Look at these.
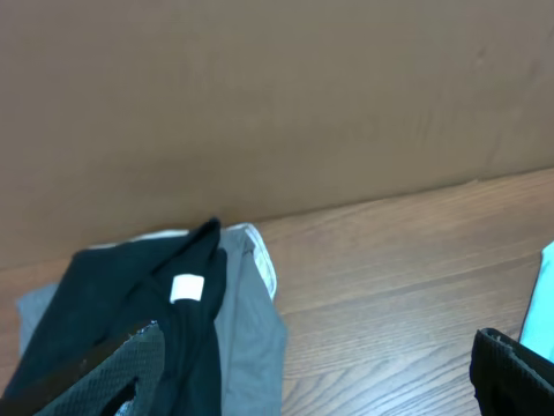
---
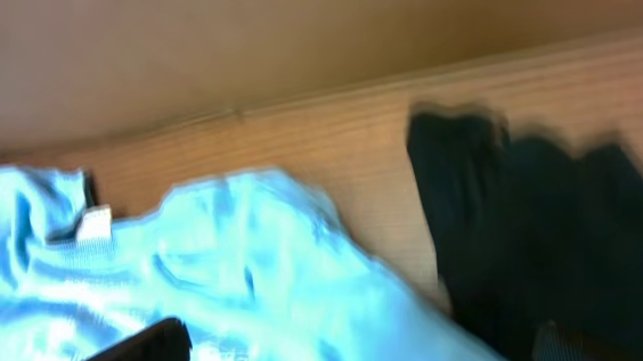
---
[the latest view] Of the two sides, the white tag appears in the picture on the left.
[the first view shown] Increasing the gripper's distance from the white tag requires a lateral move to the right.
